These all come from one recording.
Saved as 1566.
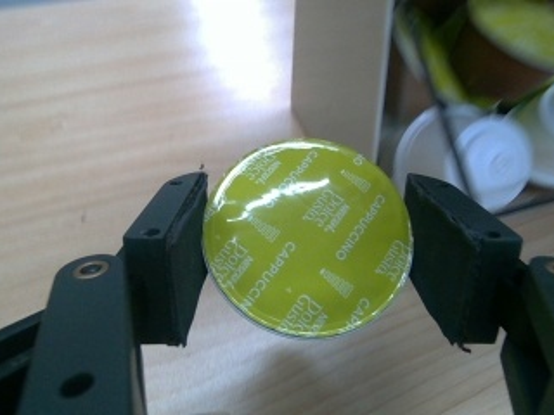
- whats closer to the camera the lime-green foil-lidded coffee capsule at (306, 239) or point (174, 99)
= lime-green foil-lidded coffee capsule at (306, 239)
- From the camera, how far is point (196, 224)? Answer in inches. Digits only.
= 3.3
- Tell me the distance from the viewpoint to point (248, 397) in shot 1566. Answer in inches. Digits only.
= 6.3
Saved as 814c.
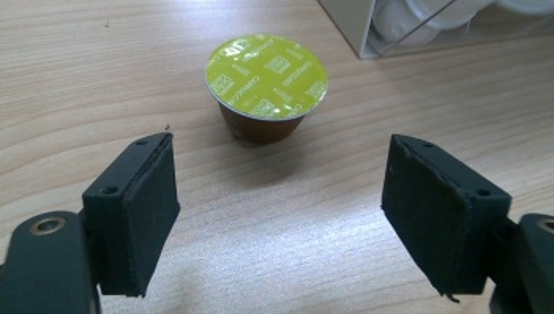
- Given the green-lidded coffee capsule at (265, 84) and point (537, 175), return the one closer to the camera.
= green-lidded coffee capsule at (265, 84)
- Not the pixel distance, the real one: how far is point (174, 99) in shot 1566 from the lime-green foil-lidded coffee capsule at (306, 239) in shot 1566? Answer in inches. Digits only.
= 9.3
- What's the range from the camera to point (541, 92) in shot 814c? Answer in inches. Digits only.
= 8.9
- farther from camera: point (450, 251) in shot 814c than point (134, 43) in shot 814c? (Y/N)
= N
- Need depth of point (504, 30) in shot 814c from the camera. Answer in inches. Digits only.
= 9.8
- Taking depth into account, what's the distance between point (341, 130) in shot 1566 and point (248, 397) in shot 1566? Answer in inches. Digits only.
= 5.4
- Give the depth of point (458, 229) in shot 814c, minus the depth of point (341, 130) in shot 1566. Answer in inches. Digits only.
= -5.0
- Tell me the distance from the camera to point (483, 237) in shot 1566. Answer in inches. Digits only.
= 2.8
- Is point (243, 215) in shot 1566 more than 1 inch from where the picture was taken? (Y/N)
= Y
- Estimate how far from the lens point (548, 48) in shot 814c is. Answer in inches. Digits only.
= 10.1
